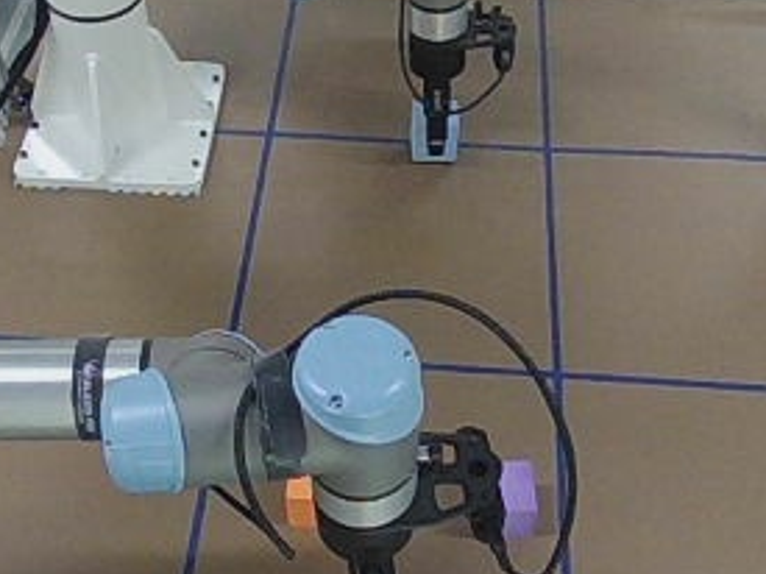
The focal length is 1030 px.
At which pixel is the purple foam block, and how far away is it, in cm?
(522, 519), 108.1 cm
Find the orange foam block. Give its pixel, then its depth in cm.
(302, 516), 109.9 cm
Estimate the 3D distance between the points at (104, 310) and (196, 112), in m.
0.350
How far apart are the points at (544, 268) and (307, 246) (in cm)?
31.0
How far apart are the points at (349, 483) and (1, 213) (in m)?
0.924
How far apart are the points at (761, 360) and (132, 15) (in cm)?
88.9
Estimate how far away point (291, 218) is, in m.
1.383
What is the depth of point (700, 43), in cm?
160.4
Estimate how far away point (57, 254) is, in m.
1.346
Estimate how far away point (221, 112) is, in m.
1.493
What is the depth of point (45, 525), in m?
1.117
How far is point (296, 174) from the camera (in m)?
1.432
